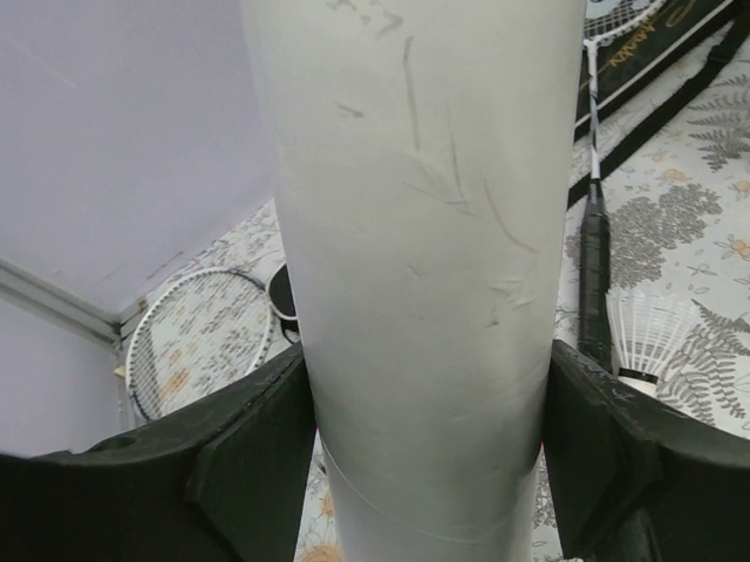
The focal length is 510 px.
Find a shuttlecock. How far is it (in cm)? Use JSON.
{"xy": [650, 319], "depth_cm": 33.5}
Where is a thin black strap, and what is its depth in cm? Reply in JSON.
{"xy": [722, 52], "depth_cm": 49.5}
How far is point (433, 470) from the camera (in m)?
0.109
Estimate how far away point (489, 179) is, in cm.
8.2
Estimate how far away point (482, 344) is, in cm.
9.6
